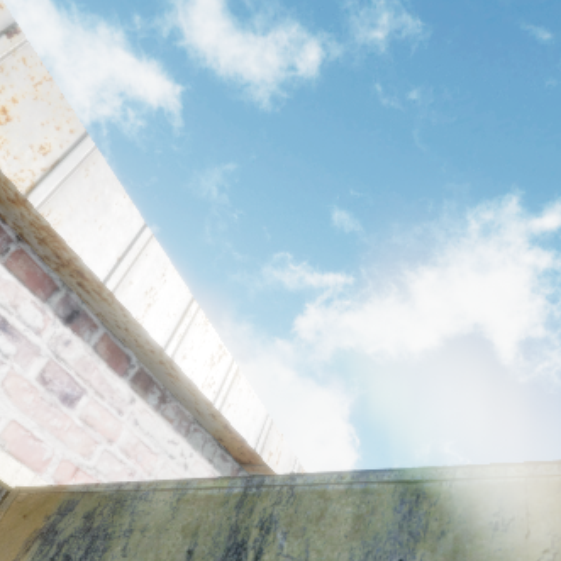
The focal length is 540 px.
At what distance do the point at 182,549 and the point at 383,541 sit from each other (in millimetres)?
694

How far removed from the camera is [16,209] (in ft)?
9.07

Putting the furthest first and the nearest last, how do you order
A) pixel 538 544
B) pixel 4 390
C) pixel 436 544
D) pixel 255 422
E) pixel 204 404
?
1. pixel 255 422
2. pixel 204 404
3. pixel 4 390
4. pixel 436 544
5. pixel 538 544

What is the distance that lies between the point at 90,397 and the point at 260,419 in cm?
130

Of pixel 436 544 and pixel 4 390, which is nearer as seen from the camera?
pixel 436 544

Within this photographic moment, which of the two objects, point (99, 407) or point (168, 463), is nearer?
point (99, 407)

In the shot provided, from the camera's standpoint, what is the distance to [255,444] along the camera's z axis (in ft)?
12.3

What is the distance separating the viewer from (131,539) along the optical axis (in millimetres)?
1753

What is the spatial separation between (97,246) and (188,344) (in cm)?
81

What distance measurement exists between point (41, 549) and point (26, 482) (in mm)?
659

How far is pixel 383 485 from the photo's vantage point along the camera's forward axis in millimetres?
1361

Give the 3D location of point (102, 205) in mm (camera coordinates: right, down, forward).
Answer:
(-942, -362, 3067)

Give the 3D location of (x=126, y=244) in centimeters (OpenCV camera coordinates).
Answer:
(-85, -17, 315)

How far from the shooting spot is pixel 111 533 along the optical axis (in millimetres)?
1842

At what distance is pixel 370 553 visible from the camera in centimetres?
123

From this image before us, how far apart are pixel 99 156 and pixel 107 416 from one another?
142 centimetres

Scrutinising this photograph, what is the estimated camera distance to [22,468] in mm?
2579

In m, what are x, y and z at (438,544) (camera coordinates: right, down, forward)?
(0.37, 0.61, 1.15)

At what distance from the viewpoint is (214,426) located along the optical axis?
3.67 metres

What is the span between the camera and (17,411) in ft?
8.68

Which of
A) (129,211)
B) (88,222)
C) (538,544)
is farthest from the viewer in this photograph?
(129,211)

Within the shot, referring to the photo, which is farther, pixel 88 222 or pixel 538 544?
pixel 88 222

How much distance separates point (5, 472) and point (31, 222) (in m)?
1.21
